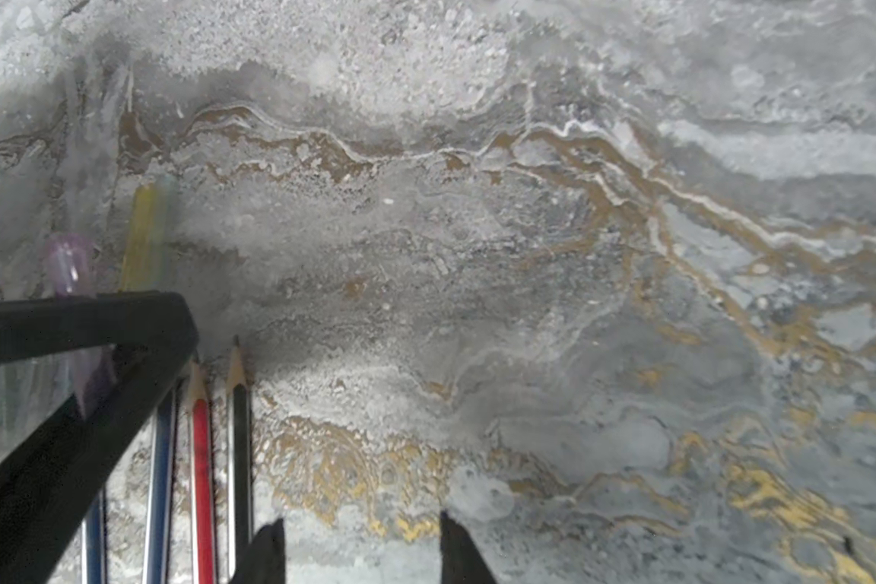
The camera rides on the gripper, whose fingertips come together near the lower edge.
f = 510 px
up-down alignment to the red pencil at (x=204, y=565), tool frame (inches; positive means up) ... -2.7
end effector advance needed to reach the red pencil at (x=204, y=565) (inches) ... 1.8
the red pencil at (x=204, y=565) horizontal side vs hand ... left
